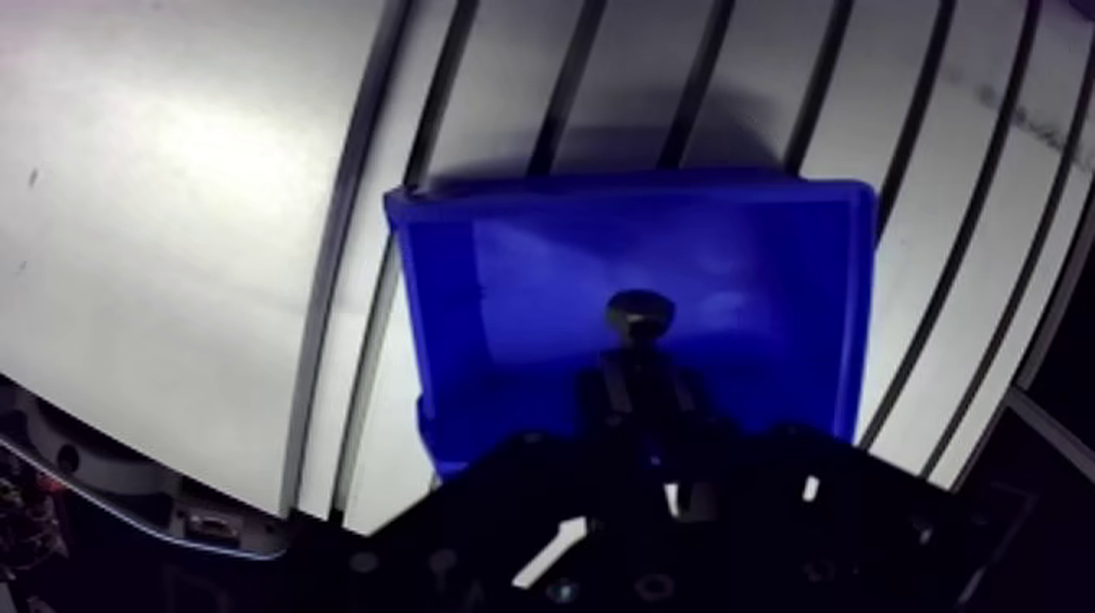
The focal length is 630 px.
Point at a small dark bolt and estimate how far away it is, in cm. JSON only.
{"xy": [641, 308], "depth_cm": 16.5}
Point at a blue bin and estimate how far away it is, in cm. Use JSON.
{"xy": [747, 243], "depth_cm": 25.6}
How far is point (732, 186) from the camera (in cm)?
18.0
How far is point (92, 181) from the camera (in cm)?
25.9
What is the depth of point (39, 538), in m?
1.559
